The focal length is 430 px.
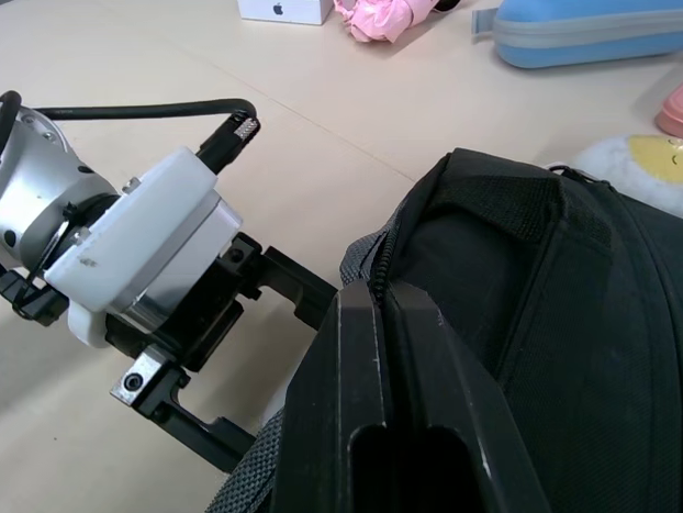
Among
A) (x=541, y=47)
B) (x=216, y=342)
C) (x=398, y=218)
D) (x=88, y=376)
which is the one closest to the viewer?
(x=398, y=218)

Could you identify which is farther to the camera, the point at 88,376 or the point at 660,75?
the point at 660,75

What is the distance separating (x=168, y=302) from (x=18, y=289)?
69 millimetres

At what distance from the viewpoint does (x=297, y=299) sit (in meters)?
0.189

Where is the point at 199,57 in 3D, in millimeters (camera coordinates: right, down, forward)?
(-139, -194, 416)

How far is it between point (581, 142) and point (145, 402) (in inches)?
13.19

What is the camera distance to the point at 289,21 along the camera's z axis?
45.6 centimetres

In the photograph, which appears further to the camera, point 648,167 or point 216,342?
point 648,167

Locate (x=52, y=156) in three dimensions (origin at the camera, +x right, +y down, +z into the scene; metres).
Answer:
(-0.109, -0.037, 0.159)

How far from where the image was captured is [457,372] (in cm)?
6.3

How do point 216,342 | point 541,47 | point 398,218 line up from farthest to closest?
point 541,47, point 216,342, point 398,218

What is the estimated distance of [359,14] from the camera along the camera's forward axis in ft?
1.318

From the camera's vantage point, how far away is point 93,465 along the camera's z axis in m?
0.205

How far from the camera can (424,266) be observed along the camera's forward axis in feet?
0.440

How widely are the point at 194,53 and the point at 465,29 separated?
0.279 meters

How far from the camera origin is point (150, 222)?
0.122 meters

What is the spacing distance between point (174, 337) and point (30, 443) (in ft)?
0.437

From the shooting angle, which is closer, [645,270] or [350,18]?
[645,270]

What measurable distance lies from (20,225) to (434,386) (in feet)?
0.513

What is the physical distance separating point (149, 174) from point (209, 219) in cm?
2.2

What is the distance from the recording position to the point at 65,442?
0.697 ft

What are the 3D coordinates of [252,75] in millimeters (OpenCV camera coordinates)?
(-83, -167, 394)

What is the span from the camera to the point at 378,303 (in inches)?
3.38
